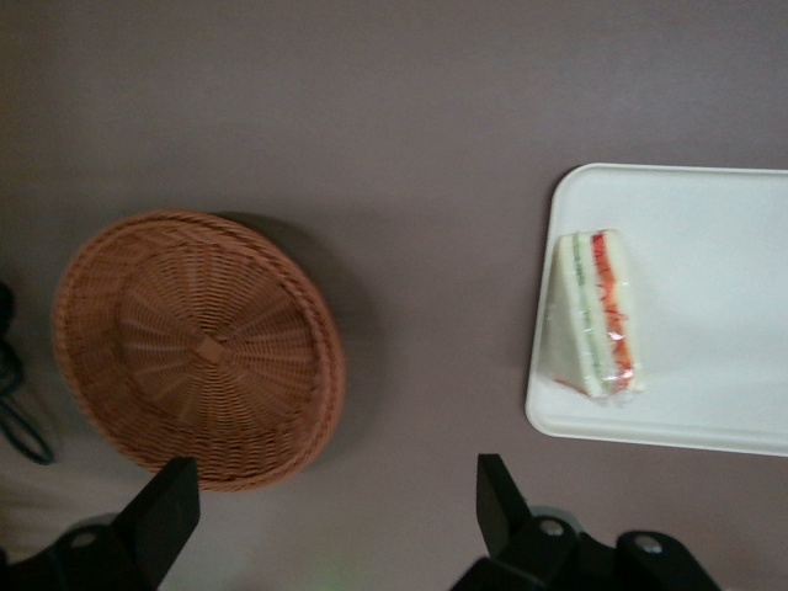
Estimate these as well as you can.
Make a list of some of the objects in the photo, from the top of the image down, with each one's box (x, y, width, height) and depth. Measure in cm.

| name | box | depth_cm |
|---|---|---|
| white plastic tray | [526, 164, 262, 292] | 41.5 |
| brown wicker basket | [54, 211, 291, 280] | 49.3 |
| wrapped sandwich | [545, 230, 99, 168] | 37.4 |

